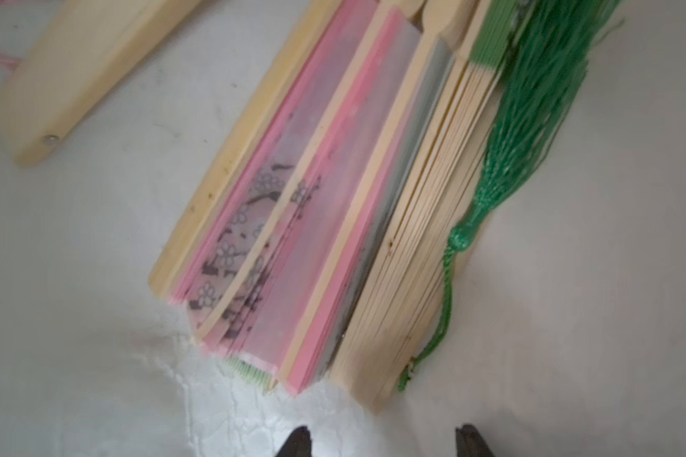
**If I want the fingers aimed exactly at the green tassel @ (x=549, y=57), how do I shift them without going forward, in millimetres? Roughly is fine.**
right 44 and up 88

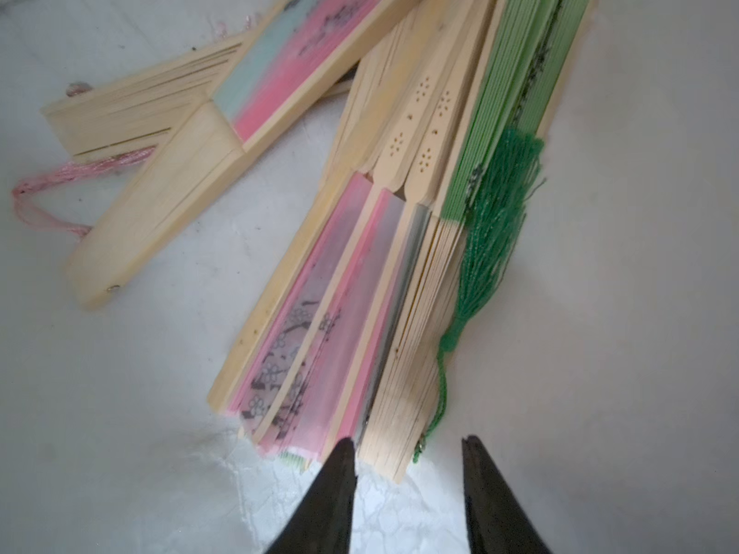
**If I want the fingers aimed exactly at the green tassel @ (x=496, y=206), how do I shift them without going forward, in millimetres? Roughly is fine.**
right 32 and up 57

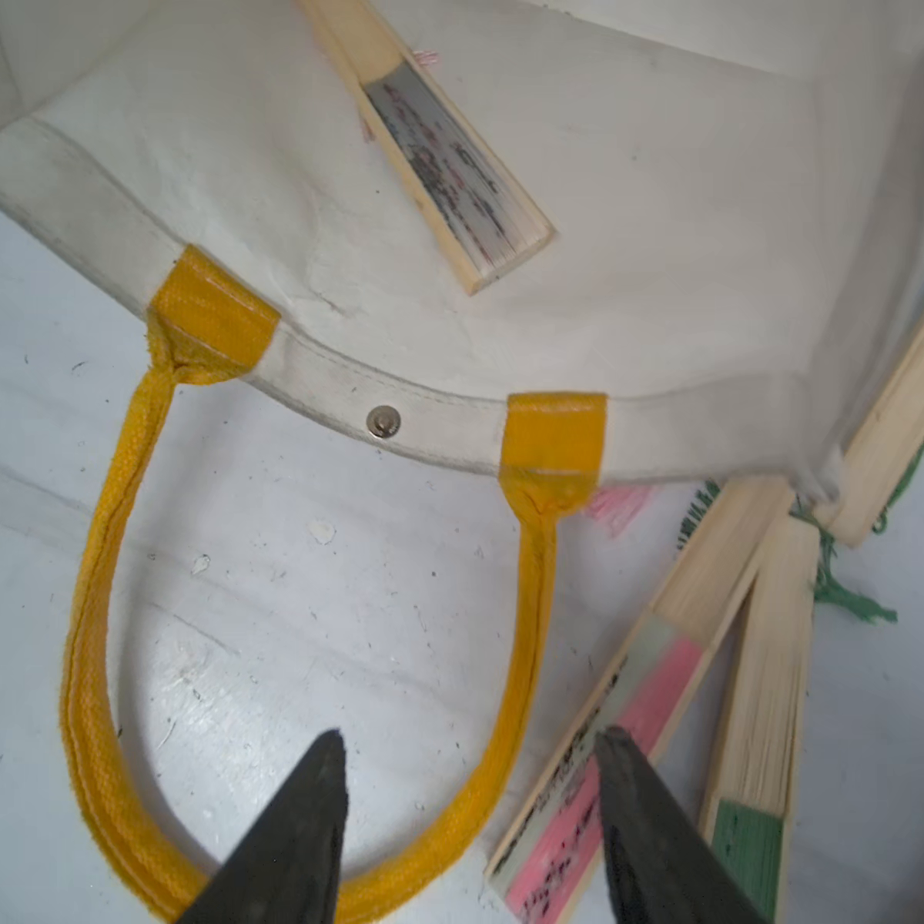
**If I want the fingers aimed exactly at the yellow handle @ (x=208, y=309), how do I shift them without going forward, in millimetres? Roughly is fine.**
left 95 and up 51

